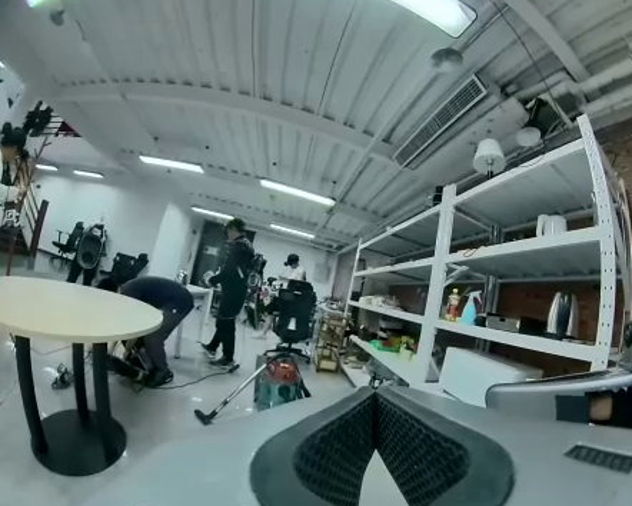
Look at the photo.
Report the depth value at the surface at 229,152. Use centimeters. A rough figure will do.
346 centimeters

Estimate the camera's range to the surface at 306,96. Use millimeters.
2063 millimeters

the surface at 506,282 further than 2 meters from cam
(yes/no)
No

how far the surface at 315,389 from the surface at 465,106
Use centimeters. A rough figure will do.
293 centimeters

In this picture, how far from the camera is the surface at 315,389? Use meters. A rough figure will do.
2.06 meters

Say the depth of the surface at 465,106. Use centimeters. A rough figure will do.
123 centimeters

